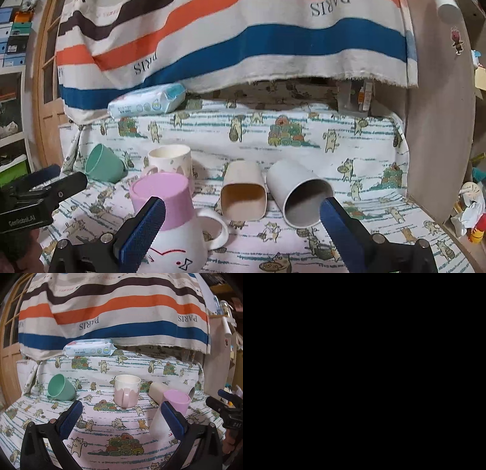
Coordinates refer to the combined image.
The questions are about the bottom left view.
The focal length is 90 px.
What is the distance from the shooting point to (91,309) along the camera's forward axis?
34.9cm

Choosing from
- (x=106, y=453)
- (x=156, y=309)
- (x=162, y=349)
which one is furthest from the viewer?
(x=162, y=349)

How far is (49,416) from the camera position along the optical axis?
194 mm

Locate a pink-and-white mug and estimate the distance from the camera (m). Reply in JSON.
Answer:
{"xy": [127, 391], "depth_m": 0.253}

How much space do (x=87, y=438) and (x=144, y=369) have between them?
317 mm

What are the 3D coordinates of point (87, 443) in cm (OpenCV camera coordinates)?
(-7.0, 14.6, 14.7)

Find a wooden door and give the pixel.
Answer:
[7, 348]

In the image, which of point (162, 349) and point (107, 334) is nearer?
point (107, 334)

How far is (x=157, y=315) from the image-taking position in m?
0.318

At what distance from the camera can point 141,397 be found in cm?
36.2

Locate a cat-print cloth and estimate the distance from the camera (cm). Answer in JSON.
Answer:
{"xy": [106, 424], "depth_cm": 21.3}

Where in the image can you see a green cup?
(61, 387)

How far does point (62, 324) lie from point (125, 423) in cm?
46.3

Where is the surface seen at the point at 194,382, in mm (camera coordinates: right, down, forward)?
(461, 51, 453)

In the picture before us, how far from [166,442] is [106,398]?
9.84 inches

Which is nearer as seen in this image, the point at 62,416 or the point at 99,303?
the point at 62,416

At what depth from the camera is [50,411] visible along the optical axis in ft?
0.702

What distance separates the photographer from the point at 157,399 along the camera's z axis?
0.305 metres

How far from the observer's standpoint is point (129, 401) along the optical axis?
10.87 inches

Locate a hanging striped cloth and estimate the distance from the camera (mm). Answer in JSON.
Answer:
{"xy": [114, 311], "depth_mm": 346}

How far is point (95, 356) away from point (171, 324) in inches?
13.73

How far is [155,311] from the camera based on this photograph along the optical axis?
31.7 cm
